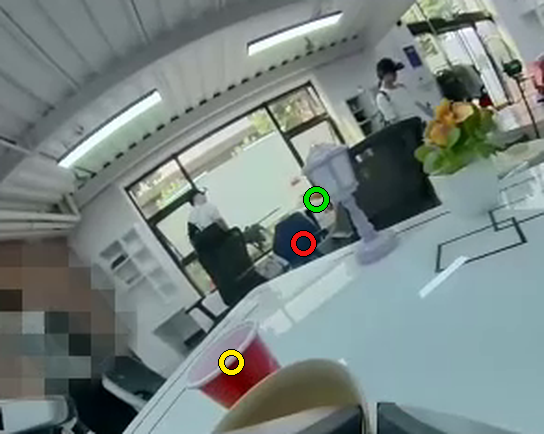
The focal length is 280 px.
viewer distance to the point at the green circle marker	3.44 m
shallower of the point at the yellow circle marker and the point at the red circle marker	the point at the yellow circle marker
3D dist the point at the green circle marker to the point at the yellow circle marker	3.32 m
